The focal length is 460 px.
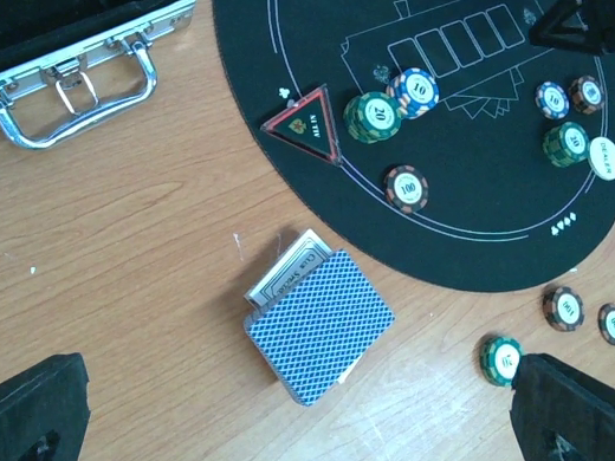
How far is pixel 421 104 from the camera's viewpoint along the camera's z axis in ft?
1.308

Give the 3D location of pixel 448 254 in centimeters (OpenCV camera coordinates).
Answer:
(11.9, 2.0, 39.3)

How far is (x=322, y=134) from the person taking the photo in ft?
1.199

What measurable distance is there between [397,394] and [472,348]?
0.080 metres

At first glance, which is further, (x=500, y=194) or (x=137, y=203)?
(x=500, y=194)

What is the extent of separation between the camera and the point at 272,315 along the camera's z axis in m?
0.290

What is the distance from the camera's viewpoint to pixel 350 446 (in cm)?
33.0

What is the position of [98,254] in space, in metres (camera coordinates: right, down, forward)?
(-0.134, 0.016, 0.293)

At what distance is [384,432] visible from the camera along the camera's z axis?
1.119ft

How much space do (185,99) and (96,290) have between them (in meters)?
0.148

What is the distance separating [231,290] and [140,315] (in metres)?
0.061

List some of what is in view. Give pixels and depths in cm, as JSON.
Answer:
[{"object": "red triangle marker", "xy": [303, 127], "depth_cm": 36.0}, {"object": "white disc", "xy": [604, 157], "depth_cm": 49.1}, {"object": "green chip", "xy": [373, 116], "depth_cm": 36.8}, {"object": "blue-backed card deck", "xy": [319, 325], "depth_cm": 30.0}, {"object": "blue-white chip", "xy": [414, 92], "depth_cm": 39.8}]

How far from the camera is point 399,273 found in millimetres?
374

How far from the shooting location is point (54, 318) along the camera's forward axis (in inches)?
10.88

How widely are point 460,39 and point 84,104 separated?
352 millimetres

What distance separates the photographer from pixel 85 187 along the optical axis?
298mm

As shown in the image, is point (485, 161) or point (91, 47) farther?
point (485, 161)

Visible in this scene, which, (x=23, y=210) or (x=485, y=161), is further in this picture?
(x=485, y=161)
